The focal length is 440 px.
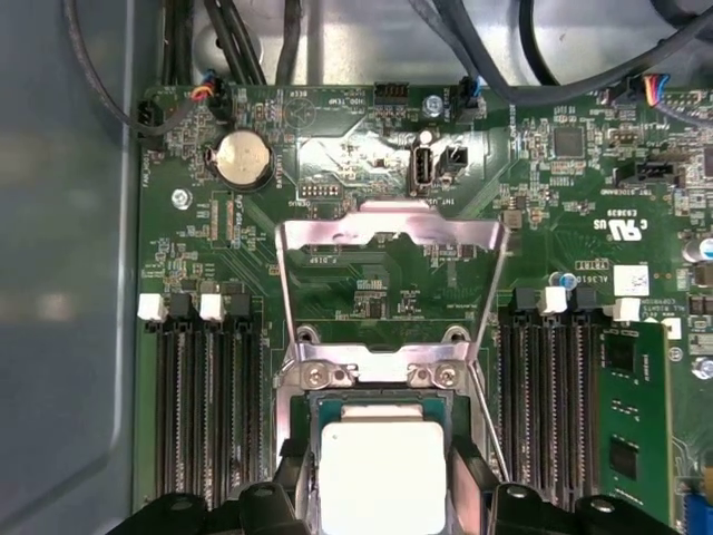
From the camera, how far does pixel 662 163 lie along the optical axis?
15.5 cm

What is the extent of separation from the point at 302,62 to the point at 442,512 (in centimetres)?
17.9

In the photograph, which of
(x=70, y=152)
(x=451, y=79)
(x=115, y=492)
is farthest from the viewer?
(x=451, y=79)

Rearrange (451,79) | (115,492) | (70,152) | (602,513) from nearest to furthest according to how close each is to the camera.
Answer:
(602,513) → (70,152) → (115,492) → (451,79)

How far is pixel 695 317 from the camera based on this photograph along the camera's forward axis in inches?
6.45

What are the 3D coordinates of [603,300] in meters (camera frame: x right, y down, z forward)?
(0.093, 0.011, 0.164)

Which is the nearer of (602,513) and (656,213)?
(602,513)

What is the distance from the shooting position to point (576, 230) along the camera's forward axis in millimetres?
166

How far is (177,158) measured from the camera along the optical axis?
0.546 feet

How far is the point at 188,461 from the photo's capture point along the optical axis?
0.519 feet

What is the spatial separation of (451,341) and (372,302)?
0.032 meters

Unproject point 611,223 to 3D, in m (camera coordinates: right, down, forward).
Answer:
(0.097, -0.018, 0.166)

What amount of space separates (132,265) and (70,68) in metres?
0.066

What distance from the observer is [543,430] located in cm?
15.8

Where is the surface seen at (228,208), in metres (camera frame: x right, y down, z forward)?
(-0.047, -0.024, 0.165)

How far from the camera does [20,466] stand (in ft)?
0.360

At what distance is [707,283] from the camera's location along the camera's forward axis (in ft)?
0.534

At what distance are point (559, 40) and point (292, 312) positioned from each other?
0.516ft

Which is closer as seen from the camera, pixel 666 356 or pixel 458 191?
pixel 666 356

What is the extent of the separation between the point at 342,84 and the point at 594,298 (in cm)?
12.6

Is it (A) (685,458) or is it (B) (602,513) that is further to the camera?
(A) (685,458)

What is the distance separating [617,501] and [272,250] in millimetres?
127

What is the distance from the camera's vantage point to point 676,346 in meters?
0.163
